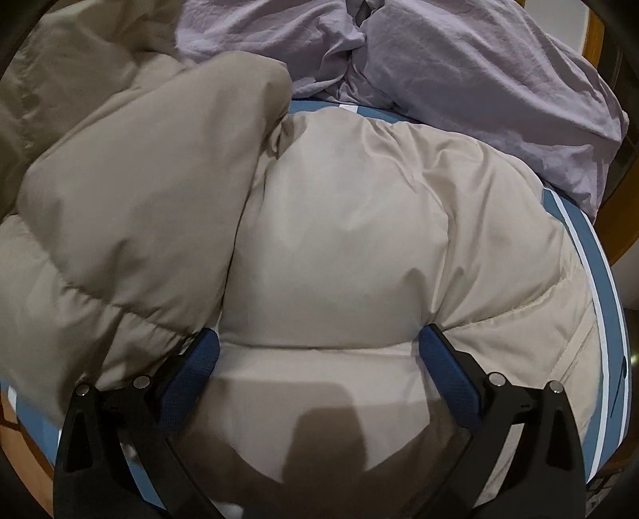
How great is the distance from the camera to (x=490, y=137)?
272 millimetres

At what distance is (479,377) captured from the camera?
6.4 cm

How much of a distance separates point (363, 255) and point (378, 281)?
1.2 centimetres

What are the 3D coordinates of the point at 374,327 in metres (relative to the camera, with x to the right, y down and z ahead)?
(0.024, 0.029, 0.102)

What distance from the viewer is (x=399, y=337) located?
105 mm

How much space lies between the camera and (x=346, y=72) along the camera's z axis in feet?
0.993

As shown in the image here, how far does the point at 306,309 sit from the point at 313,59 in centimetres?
37.1

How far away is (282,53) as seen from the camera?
10.44 inches

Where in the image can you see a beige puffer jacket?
(344, 240)

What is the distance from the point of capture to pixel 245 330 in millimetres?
105

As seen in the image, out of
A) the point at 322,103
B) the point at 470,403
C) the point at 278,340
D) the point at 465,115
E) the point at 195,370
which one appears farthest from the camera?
the point at 322,103

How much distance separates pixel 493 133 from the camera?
0.264 m

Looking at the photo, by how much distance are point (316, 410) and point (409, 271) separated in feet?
0.227

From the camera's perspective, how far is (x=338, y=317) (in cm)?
10.0

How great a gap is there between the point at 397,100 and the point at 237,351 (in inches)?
14.97

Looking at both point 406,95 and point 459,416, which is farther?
point 406,95

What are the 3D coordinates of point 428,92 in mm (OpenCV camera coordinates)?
(155, -236, 261)

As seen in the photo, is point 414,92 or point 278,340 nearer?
point 278,340
